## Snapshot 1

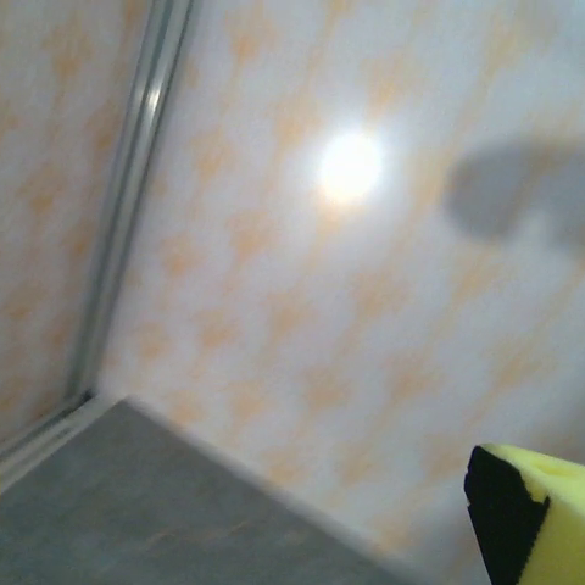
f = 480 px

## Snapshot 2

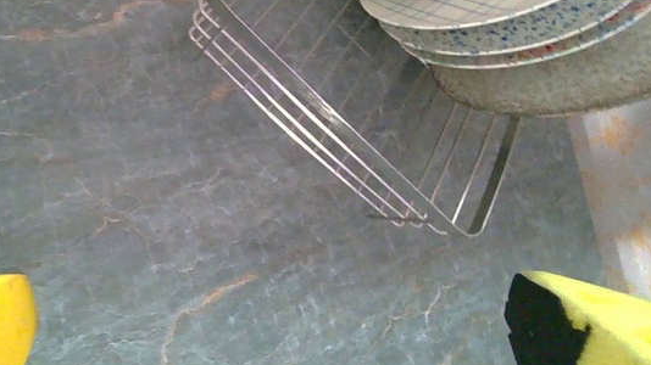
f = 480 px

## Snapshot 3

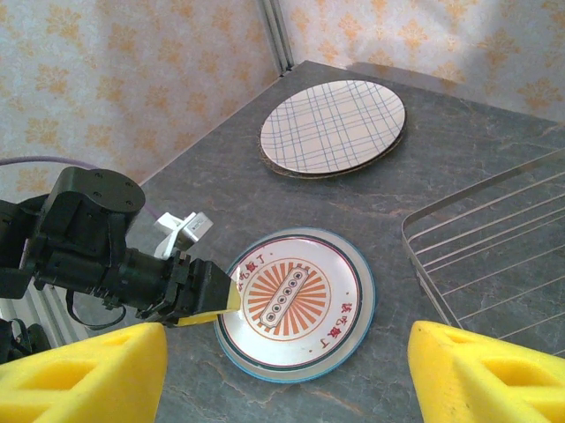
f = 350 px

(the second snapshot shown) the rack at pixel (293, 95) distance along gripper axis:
28.9 cm.
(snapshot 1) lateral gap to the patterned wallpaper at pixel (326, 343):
Right 10.5 cm.
